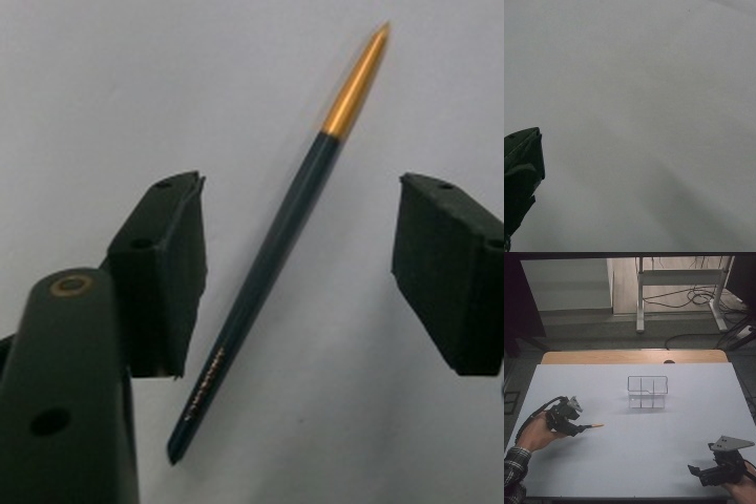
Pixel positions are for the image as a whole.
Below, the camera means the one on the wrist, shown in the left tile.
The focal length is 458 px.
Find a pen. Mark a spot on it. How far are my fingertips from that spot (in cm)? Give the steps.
Where the fingertips would meet: at (295, 232), depth ≈ 10.8 cm
Pen: at (282, 236), depth ≈ 13.8 cm
Forward = object depth − fingertip depth = 13.8 − 10.8 = 3.0 cm
Right of the fingertips ≈ -0.3 cm
Down from the fingertips ≈ 0.0 cm
Straight-line distance = √(forward² + right² + down²) = √(3.0² + (-0.3)² + 0.0²) = 3.0 cm
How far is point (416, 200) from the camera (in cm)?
10.4
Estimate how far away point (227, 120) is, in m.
0.145
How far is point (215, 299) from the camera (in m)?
0.141
